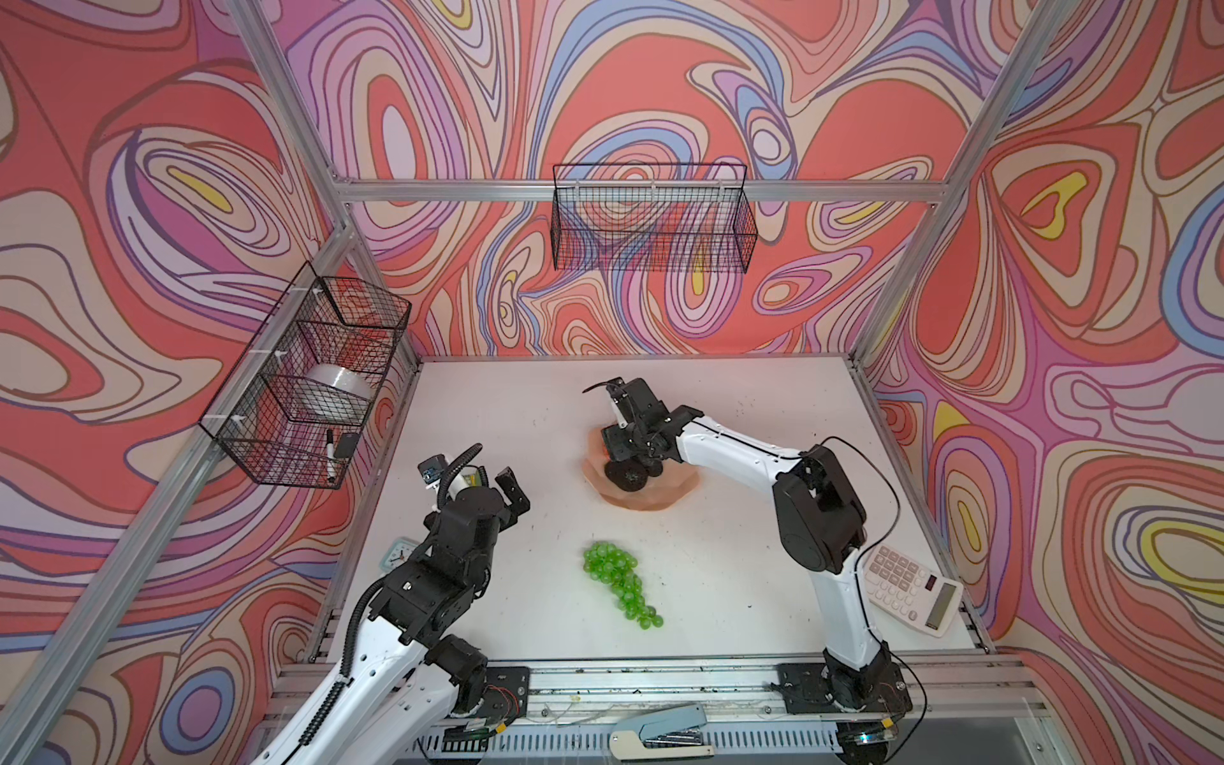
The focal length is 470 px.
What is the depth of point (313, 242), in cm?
87.3
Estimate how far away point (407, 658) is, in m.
0.47
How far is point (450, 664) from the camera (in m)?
0.65
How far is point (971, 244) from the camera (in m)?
0.87
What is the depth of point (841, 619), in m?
0.61
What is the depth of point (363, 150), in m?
0.87
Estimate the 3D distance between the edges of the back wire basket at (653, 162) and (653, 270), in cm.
23.3
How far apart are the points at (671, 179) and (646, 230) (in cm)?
11.6
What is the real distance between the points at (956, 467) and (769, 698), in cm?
58.3
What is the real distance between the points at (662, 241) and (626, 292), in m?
0.15
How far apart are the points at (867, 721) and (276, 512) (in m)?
1.02
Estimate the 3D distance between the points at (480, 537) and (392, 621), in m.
0.12
